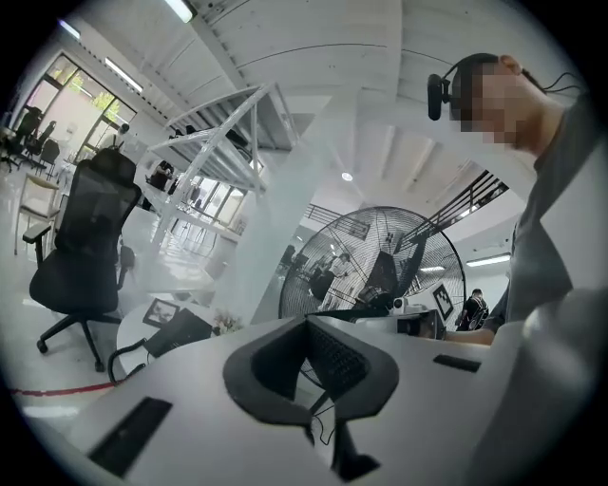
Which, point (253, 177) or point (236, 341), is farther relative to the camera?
point (253, 177)

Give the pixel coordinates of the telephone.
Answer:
(177, 330)

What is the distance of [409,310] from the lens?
0.651 feet

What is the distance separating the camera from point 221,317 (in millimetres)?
512

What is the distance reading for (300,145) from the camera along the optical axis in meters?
0.926

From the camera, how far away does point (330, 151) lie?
3.136ft

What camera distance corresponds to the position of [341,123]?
3.140 ft

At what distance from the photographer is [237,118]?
0.508 metres

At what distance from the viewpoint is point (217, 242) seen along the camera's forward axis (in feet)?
11.384

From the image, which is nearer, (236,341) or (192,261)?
(236,341)

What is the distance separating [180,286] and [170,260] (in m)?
0.340

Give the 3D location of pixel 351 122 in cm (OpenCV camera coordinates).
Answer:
(43.1, -109.8, 103.1)

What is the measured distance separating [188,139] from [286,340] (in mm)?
1065

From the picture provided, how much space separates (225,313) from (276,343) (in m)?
0.601

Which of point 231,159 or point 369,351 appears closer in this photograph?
point 369,351

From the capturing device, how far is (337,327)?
0.091 meters

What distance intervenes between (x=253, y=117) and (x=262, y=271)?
88.7 centimetres

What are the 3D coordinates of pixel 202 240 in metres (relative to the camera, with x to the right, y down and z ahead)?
(-2.630, -0.101, 3.329)
